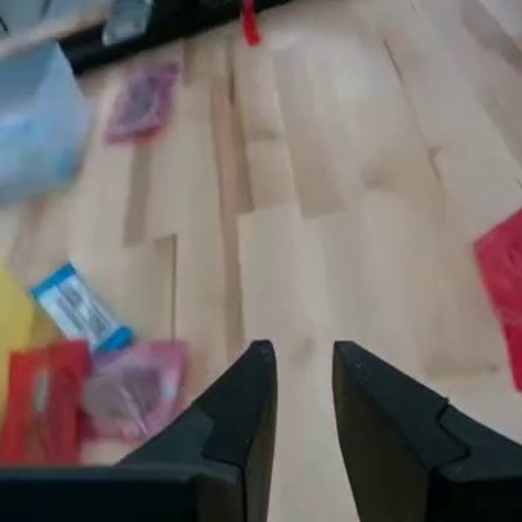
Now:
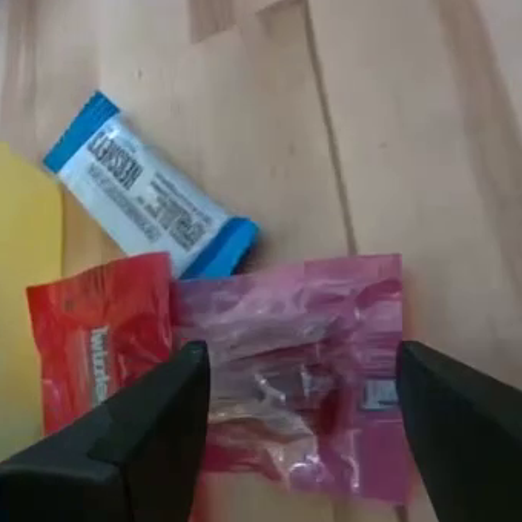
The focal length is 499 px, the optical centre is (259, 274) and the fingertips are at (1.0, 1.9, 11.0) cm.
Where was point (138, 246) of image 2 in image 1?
[75, 335]
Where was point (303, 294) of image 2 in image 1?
[148, 355]
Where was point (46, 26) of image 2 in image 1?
[45, 223]
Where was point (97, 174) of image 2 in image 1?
[59, 301]
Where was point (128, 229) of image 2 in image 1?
[70, 327]
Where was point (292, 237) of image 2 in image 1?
[147, 336]
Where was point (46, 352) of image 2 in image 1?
[14, 387]
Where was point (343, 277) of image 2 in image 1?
[162, 349]
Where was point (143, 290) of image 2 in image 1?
[74, 356]
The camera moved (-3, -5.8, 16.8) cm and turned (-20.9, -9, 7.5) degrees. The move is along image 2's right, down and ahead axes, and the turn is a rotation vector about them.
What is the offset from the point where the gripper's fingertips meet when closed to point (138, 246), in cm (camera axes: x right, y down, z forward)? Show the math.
Match in image 1: (75, 335)
Lens distortion: small
Corrected for the turn = (75, 335) rotated by (20.9, 9, -7.5) degrees = (156, 170)
Disparity in y = 170 - 246 = -76 px
Pixels from centre = 170 - 274 = -104 px
Depth = (focal length × move down - pixels from centre × move ahead) / disparity = (499 × (-5.8) - (-104) × 16.8) / (-76) = (-2894.2 - (-1747.2)) / (-76) = -1147 / (-76) = 15.1 cm
Right of the camera = (x - centre x) × depth / focal length = (138 - 259) × 15.1 / 499 = -3.7 cm
Down from the camera = (y - centre y) × depth / focal length = (246 - 274) × 15.1 / 499 = -0.8 cm
From the fingertips = (right, down, depth) - fingertips = (-3.7, -0.8, 15.1) - (1.0, 1.9, 11.0) = (-4.7, -2.7, 4.1) cm
Between the fingers? no
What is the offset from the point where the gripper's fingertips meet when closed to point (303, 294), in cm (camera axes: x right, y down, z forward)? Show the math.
Match in image 1: (148, 355)
Lens distortion: small
Corrected for the turn = (148, 355) rotated by (20.9, 9, -7.5) degrees = (228, 180)
Disparity in y = 180 - 294 = -114 px
Pixels from centre = 180 - 274 = -94 px
Depth = (focal length × move down - pixels from centre × move ahead) / disparity = (499 × (-5.8) - (-94) × 16.8) / (-114) = (-2894.2 - (-1579.2)) / (-114) = -1315 / (-114) = 11.5 cm
Right of the camera = (x - centre x) × depth / focal length = (303 - 259) × 11.5 / 499 = 1.0 cm
Down from the camera = (y - centre y) × depth / focal length = (294 - 274) × 11.5 / 499 = 0.5 cm
From the fingertips = (right, down, depth) - fingertips = (1.0, 0.5, 11.5) - (1.0, 1.9, 11.0) = (0.0, -1.4, 0.5) cm
Between the fingers? maybe
